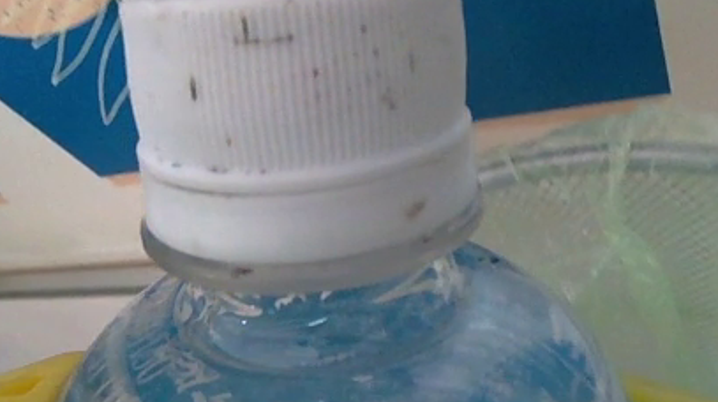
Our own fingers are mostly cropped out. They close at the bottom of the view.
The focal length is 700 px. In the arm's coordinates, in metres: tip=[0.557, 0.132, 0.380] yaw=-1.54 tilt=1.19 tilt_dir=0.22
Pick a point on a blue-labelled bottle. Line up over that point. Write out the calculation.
Blue-labelled bottle: at (346, 392)
Spot straight below the gripper: (343, 397)
Offset right in the picture ~ 0.013 m
Offset up in the picture ~ -0.009 m
Picture right, in the arm's axes = (cos(yaw), sin(yaw)) = (cos(-1.54), sin(-1.54)) = (0.031, -1.000)
Picture up, in the arm's axes = (-sin(yaw), cos(yaw)) = (1.000, 0.031)
Move = offset right * picture right + offset up * picture up = 0.013 * (0.031, -1.000) + (-0.009) * (1.000, 0.031) = (-0.009, -0.013) m
New position = tip + move = (0.557, 0.132) + (-0.009, -0.013) = (0.548, 0.119) m
Length of the move = sqrt((-0.009)**2 + (-0.013)**2) = 0.016 m
Lined up to begin with (within 0.02 m)? 0.016 < 0.02, so yes
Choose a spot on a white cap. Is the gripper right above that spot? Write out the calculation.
White cap: at (299, 92)
Spot straight below the gripper: (343, 397)
Offset right in the picture ~ 0.017 m (as if seen from straight overhead; perspective puts the point's pixel left of the landing spot)
Offset up in the picture ~ 0.009 m
Picture right, in the arm's axes = (cos(yaw), sin(yaw)) = (cos(-1.54), sin(-1.54)) = (0.031, -1.000)
Picture up, in the arm's axes = (-sin(yaw), cos(yaw)) = (1.000, 0.031)
Move = offset right * picture right + offset up * picture up = 0.017 * (0.031, -1.000) + 0.009 * (1.000, 0.031) = (0.010, -0.017) m
New position = tip + move = (0.557, 0.132) + (0.010, -0.017) = (0.567, 0.115) m
Length of the move = sqrt(0.010**2 + (-0.017)**2) = 0.01972 m
Lined up (within 0.02 m)? 0.01972 < 0.02, so yes
